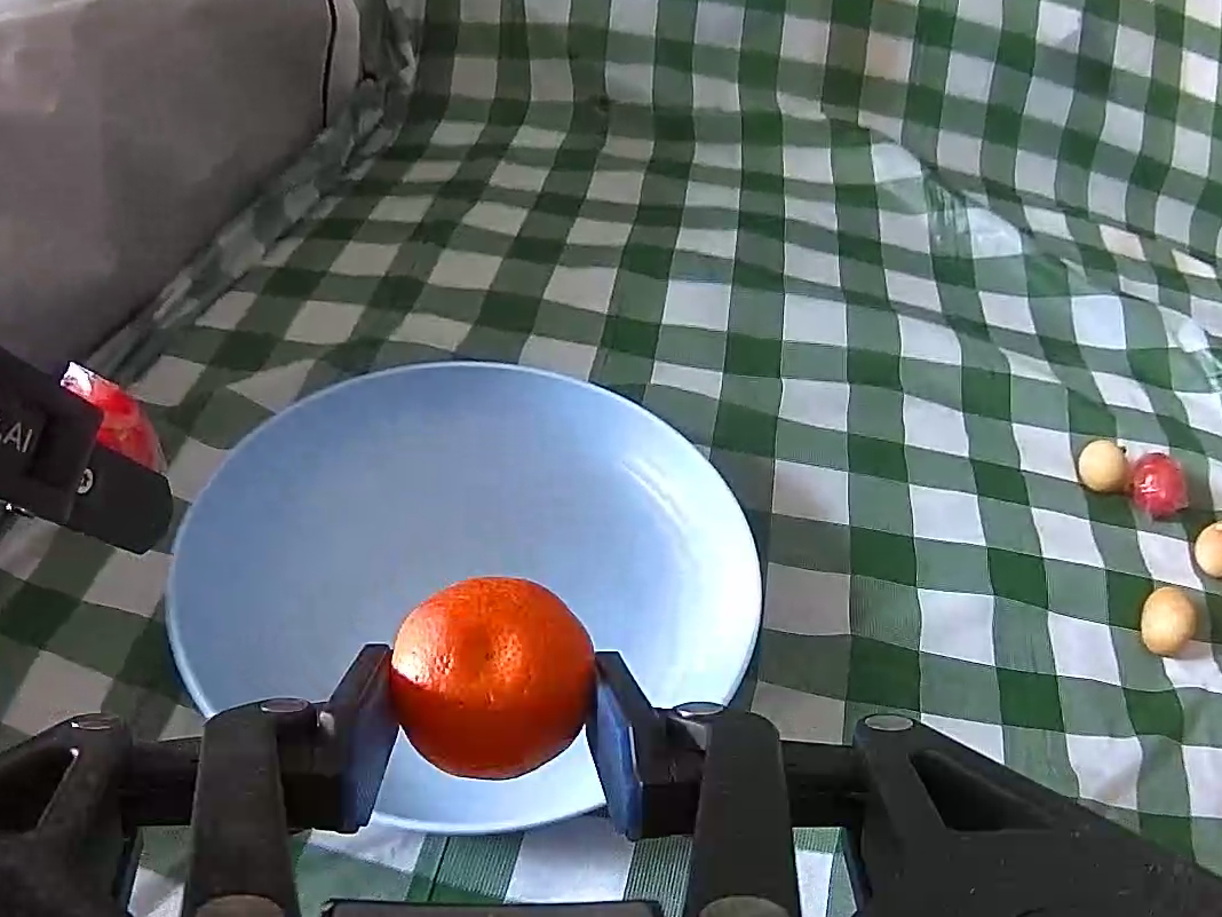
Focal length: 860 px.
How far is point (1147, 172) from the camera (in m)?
0.46
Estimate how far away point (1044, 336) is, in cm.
40.7
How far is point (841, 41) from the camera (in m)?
0.51
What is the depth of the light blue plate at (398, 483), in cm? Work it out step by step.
Real size ≈ 19.8 cm
Edges: (176, 539), (748, 531)
Apparent size = √((748 - 176)² + (539 - 531)²) = 572 px
Distance from the camera = focal length · real size / apparent size = 860 · 19.8 / 572 = 29.8 cm
